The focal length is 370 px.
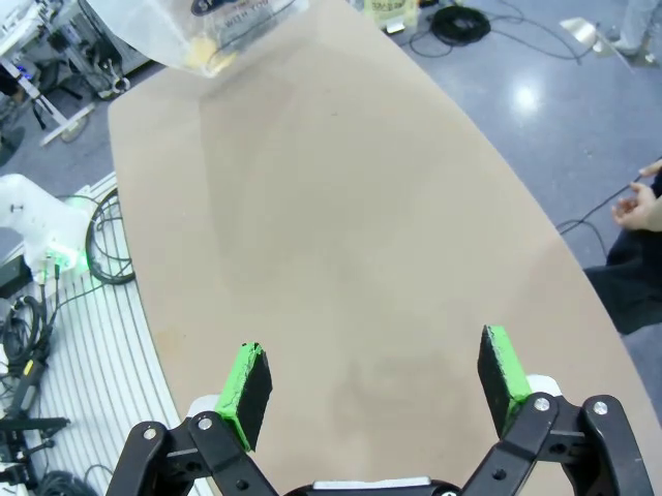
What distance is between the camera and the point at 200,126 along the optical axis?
52.8 centimetres

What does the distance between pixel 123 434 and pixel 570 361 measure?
622 mm

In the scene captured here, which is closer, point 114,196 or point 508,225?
point 508,225

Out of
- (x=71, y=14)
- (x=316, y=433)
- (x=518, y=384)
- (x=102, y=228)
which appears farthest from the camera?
(x=71, y=14)

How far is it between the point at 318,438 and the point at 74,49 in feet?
4.838

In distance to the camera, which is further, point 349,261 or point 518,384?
point 349,261

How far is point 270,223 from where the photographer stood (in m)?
0.450

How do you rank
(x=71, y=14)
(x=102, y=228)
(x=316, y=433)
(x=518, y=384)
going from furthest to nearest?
(x=71, y=14), (x=102, y=228), (x=316, y=433), (x=518, y=384)

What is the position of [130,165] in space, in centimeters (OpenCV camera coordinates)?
(-32.4, -14.4, 53.5)

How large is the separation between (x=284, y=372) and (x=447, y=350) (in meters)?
0.174

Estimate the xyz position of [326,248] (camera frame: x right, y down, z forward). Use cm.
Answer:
(-0.6, -0.7, 42.9)

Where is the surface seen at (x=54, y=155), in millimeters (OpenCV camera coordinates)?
(-1079, -387, 1143)

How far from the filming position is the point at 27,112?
4.028 feet

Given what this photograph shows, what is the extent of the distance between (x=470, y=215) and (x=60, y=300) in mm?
693

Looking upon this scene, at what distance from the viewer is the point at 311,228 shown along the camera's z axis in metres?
0.440

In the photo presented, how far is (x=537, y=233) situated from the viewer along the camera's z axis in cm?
39.8

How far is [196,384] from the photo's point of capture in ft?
1.297

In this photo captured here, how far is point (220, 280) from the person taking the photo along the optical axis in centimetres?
43.5

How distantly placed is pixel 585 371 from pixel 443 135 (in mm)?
338

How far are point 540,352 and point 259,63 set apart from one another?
0.580m

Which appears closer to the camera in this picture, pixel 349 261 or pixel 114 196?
pixel 349 261

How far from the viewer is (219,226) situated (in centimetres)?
46.1

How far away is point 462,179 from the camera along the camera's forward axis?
0.435 meters
